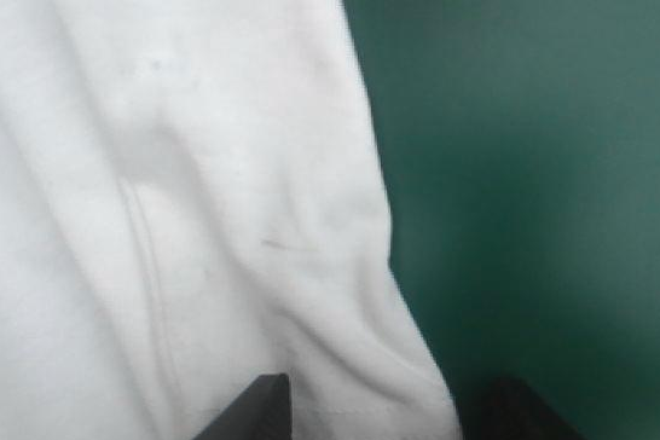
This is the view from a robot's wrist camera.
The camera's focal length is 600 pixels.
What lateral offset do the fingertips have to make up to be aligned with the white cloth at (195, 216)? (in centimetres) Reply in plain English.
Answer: The lateral shift required before the jaws line up with the white cloth at (195, 216) is 4 cm left.
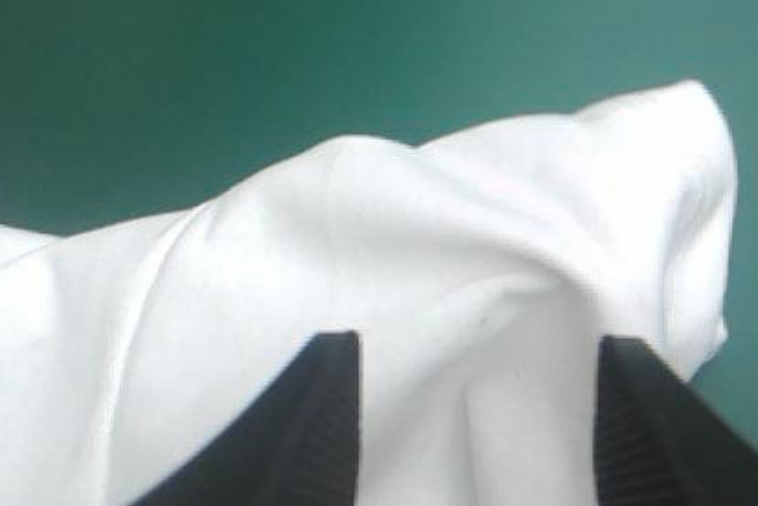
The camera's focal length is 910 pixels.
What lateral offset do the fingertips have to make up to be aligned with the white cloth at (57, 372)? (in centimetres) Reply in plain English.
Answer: The lateral shift required before the jaws line up with the white cloth at (57, 372) is 10 cm left.
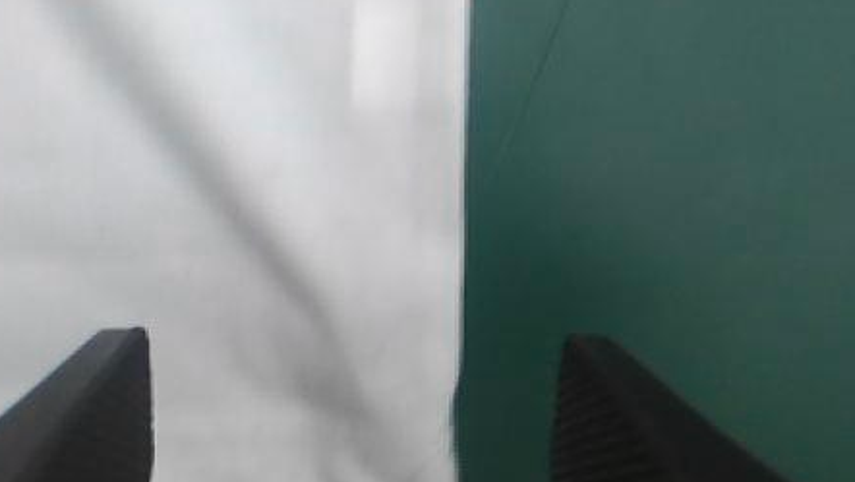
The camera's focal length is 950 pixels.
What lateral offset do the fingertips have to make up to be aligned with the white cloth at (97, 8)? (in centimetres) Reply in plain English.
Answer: The lateral shift required before the jaws line up with the white cloth at (97, 8) is 5 cm left.
